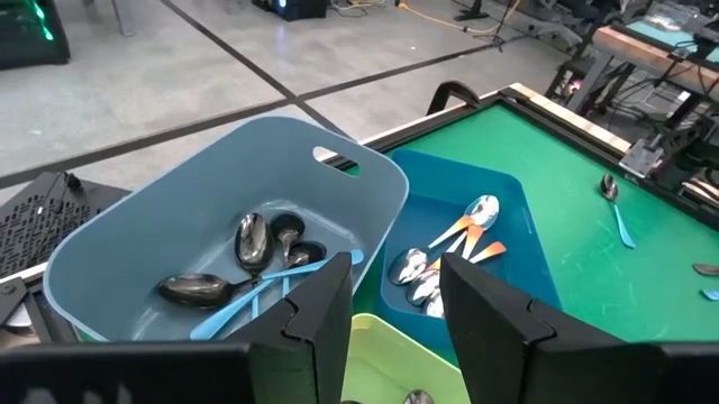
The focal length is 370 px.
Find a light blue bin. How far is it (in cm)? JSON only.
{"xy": [161, 236], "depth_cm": 31.4}
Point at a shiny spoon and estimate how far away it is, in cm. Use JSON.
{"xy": [253, 237], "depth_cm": 38.9}
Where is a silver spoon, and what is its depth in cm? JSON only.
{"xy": [408, 267], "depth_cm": 42.9}
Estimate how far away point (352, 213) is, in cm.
41.9
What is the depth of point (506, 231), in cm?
48.6
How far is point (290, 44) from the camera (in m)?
2.665
